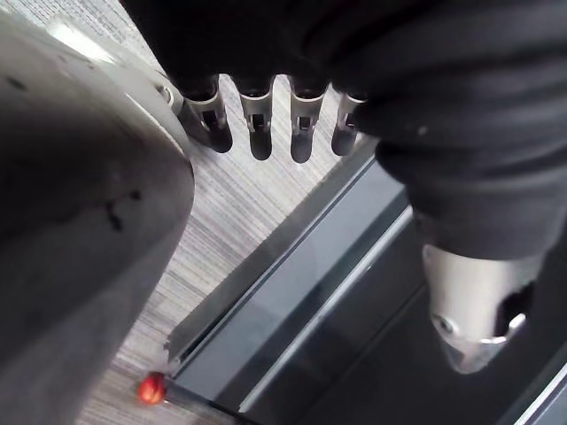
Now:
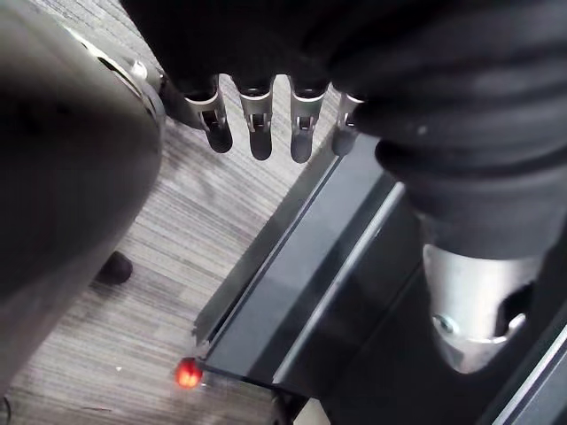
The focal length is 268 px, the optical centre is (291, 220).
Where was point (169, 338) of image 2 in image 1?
[139, 349]
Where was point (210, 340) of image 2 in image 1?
[182, 359]
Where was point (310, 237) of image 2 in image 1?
[299, 269]
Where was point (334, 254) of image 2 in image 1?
[319, 289]
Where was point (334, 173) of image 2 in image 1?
[332, 210]
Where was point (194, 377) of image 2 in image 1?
[158, 393]
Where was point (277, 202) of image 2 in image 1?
[273, 227]
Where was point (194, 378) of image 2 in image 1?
[158, 394]
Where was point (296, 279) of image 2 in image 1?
[279, 307]
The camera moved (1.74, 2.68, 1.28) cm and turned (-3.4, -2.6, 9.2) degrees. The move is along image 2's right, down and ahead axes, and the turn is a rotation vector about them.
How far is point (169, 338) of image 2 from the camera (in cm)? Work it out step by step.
Match in image 1: (139, 349)
Lens distortion: small
Without the rotation = (139, 349) rotated by (3.4, 2.6, -9.2) degrees = (179, 348)
Disparity in x = 179 - 169 = 10 px
Pixels from centre = 179 - 291 = -112 px
Depth = (focal length × move right - pixels from centre × move ahead) / disparity = (268 × 1.74 - (-112) × 1.28) / 10 = (466.32 - (-143.36)) / 10 = 609.68 / 10 = 61.0 cm
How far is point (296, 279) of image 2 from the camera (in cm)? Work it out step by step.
Match in image 1: (279, 307)
Lens distortion: small
Without the rotation = (279, 307) rotated by (3.4, 2.6, -9.2) degrees = (304, 290)
Disparity in y = 290 - 279 = 11 px
Pixels from centre = 290 - 220 = 70 px
Depth = (focal length × move down - pixels from centre × move ahead) / disparity = (268 × 2.68 - 70 × 1.28) / 11 = (718.24 - 89.6) / 11 = 628.64 / 11 = 57.1 cm
